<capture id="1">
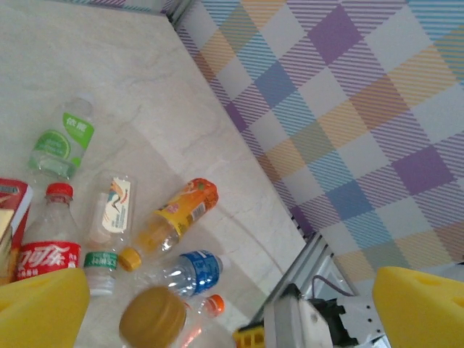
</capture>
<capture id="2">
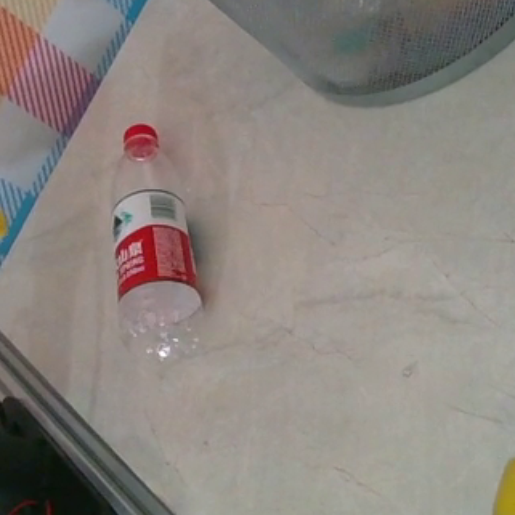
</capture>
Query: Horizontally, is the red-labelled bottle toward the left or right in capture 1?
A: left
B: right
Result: A
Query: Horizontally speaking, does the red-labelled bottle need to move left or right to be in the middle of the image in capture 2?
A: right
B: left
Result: A
